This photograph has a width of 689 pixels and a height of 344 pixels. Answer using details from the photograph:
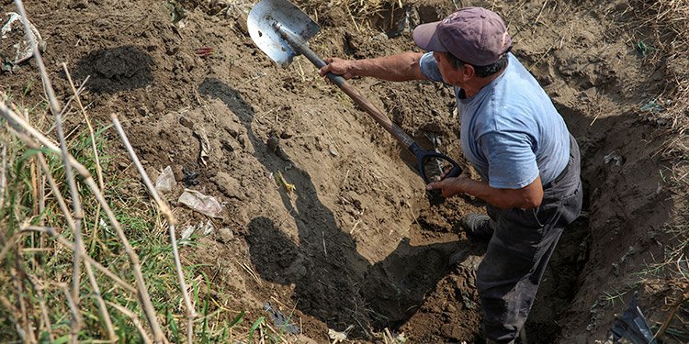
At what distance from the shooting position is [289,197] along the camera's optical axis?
13.1 feet

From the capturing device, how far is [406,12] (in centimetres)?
516

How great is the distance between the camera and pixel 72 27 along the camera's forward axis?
4137mm

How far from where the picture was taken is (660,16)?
4.73m

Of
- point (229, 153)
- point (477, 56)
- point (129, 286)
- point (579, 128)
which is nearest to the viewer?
point (129, 286)

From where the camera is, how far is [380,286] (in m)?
4.09

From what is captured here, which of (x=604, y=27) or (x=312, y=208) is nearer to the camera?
(x=312, y=208)

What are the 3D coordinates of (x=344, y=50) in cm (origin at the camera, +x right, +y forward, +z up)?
(0, 500, 93)

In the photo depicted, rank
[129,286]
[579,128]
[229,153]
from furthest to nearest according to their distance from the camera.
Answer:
[579,128] > [229,153] > [129,286]

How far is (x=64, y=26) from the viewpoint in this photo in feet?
13.6

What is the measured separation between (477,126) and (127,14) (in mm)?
2549

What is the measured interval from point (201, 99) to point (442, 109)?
6.04ft

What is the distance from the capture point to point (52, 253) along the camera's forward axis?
2.98m

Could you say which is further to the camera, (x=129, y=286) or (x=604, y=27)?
(x=604, y=27)

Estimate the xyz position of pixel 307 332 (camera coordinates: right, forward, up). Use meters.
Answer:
(-0.20, 3.55, -0.87)

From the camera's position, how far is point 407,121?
4.82m

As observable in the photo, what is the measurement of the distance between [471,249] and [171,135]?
2108 millimetres

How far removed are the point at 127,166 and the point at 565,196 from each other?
2.37 m

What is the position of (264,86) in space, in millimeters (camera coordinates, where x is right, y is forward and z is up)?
(-533, 4344, 567)

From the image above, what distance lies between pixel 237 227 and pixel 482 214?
1867 mm

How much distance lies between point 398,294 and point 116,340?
82.6 inches

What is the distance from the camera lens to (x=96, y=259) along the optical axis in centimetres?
304

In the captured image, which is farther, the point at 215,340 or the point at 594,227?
the point at 594,227
